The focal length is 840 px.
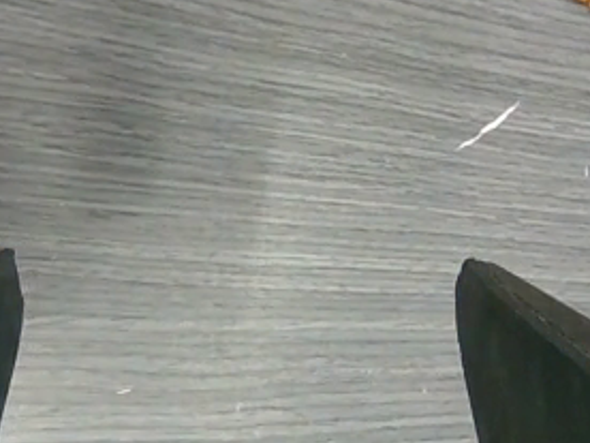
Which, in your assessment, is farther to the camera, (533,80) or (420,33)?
(533,80)

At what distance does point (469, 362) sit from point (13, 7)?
123 millimetres

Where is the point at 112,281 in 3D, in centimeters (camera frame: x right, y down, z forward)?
(-4.5, 1.5, 20.4)

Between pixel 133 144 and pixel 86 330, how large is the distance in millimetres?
47

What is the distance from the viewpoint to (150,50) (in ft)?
0.649

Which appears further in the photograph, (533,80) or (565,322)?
(533,80)

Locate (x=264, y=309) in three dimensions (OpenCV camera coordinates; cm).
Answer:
(-0.9, 2.3, 22.5)

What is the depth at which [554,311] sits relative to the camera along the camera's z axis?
116mm

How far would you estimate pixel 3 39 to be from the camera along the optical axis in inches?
7.18

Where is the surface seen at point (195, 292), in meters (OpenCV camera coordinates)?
(-0.026, 0.018, 0.215)

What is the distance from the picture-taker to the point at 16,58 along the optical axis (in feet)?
0.604

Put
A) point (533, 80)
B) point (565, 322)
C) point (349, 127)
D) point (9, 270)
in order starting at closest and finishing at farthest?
point (565, 322) → point (9, 270) → point (349, 127) → point (533, 80)

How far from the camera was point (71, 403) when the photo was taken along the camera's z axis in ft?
0.674

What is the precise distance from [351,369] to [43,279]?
0.092 metres

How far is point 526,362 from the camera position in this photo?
0.114 metres

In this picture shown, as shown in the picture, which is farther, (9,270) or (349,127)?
(349,127)

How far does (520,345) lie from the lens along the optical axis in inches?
4.57

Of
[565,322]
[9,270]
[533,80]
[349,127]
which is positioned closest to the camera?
[565,322]

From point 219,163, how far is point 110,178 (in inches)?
1.11

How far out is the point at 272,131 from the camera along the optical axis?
21.6 cm

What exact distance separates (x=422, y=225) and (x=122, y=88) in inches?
3.77

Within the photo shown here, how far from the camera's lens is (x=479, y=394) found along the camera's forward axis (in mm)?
137

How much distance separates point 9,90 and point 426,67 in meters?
0.113
